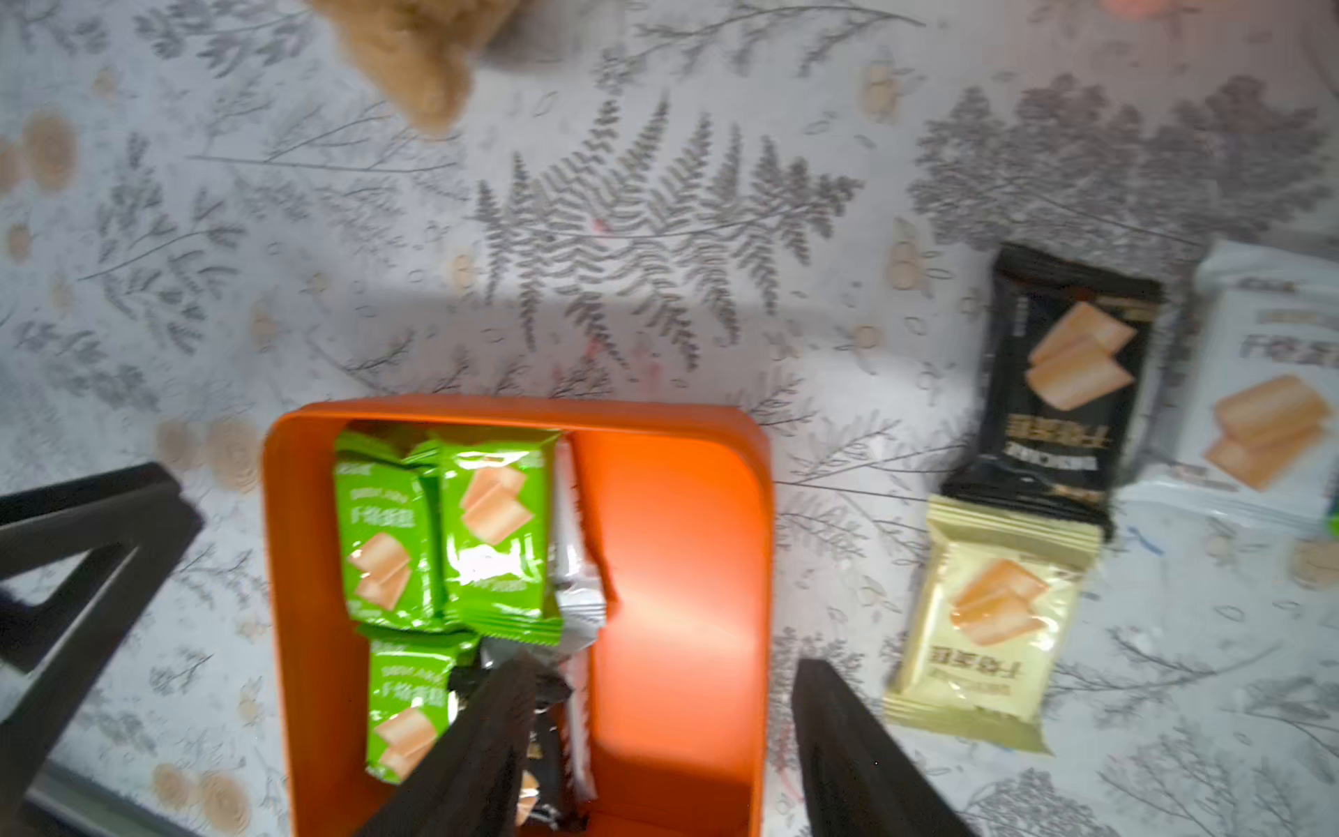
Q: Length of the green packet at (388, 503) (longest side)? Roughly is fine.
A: 3 in.
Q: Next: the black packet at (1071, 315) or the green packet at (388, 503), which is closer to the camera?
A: The black packet.
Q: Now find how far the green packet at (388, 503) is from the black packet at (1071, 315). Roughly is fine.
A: 10 in.
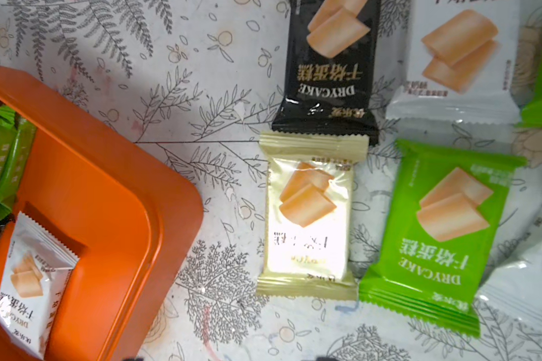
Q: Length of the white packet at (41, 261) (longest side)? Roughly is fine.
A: 3 in.
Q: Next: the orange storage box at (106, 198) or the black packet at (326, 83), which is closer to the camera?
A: The black packet.
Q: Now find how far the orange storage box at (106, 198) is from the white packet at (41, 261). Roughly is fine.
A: 2 in.
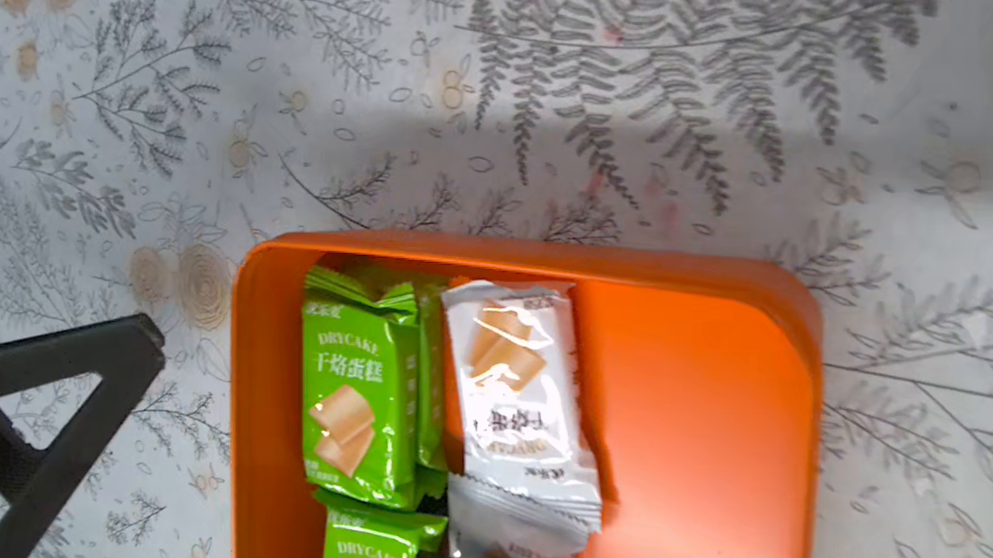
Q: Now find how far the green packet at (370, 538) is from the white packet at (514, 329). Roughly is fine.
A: 4 in.
